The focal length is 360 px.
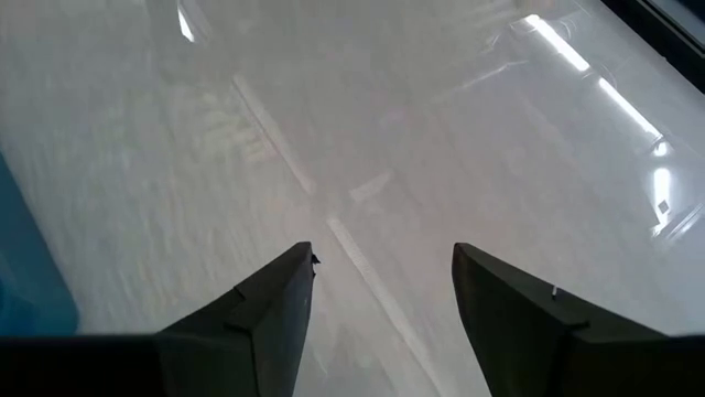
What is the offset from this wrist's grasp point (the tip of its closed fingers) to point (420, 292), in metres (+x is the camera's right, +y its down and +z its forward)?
(0.030, 0.037, 0.100)

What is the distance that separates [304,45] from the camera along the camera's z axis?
0.907ft

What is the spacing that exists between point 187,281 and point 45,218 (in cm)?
8.4

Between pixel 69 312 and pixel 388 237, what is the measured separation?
167 mm

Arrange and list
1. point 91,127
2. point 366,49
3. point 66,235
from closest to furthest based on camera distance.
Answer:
point 66,235
point 91,127
point 366,49

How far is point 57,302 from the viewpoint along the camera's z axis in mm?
163

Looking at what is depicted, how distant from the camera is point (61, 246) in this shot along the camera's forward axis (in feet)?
0.614

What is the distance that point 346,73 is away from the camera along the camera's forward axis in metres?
0.272

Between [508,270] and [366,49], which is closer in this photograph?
[508,270]

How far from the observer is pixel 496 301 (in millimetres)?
82

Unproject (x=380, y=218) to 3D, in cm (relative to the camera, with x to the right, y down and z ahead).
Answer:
(1.8, 1.3, 22.5)

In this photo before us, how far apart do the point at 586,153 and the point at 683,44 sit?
19.5 centimetres

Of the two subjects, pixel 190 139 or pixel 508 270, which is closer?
pixel 508 270

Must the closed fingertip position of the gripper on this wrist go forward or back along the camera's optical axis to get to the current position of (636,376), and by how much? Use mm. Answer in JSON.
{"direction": "back", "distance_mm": 62}

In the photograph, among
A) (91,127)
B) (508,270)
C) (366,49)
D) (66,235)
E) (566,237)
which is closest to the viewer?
(508,270)

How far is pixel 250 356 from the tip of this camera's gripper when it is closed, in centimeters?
6.1

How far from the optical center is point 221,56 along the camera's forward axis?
10.15 inches

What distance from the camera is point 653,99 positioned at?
32.1cm

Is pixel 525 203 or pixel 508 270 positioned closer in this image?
pixel 508 270

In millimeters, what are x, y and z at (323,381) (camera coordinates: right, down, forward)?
(-14, 93, 181)

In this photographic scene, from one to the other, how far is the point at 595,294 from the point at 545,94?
166mm

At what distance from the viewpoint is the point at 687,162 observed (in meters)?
0.293

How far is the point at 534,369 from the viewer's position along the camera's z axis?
2.71 inches

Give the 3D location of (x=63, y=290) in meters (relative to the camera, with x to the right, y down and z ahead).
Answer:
(-0.141, 0.045, 0.173)

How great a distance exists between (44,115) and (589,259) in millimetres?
359

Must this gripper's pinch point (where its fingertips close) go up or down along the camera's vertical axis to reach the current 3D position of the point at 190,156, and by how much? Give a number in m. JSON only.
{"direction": "up", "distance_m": 0.045}

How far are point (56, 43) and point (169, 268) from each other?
181mm
